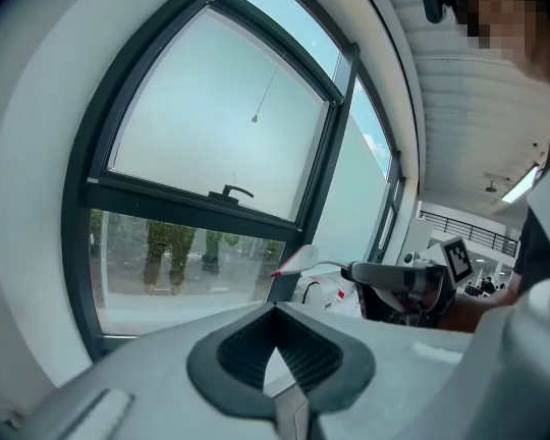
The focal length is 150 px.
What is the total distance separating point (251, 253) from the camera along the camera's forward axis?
779 mm

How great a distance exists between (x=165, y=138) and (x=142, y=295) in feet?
2.00

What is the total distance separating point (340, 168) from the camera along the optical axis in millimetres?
1023

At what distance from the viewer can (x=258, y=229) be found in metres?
0.65

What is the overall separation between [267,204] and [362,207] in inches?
45.64

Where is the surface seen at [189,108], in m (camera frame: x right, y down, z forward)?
(-0.285, -0.379, 0.415)

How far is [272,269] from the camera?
900mm

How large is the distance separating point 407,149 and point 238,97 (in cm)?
235.1

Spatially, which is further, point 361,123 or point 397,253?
point 397,253

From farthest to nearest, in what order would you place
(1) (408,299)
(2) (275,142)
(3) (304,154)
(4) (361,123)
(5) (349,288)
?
1. (5) (349,288)
2. (4) (361,123)
3. (3) (304,154)
4. (2) (275,142)
5. (1) (408,299)

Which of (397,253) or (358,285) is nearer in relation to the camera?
(358,285)

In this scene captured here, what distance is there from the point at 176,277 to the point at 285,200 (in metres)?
0.62

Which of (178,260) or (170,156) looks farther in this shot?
(178,260)

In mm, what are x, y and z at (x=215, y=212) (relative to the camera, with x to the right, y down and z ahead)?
(-206, -27, 511)

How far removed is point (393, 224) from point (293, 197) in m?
2.60

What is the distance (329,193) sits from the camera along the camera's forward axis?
1.00 m

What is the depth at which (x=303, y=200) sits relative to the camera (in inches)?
30.73

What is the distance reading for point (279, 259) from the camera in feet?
2.94

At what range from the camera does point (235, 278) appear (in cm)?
75.2

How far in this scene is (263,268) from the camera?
0.85 m

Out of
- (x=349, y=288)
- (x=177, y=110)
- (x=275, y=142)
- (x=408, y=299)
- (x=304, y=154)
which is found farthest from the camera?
(x=349, y=288)

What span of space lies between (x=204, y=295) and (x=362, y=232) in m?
1.64

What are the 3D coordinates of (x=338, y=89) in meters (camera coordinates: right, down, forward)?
(0.361, -0.748, 0.687)
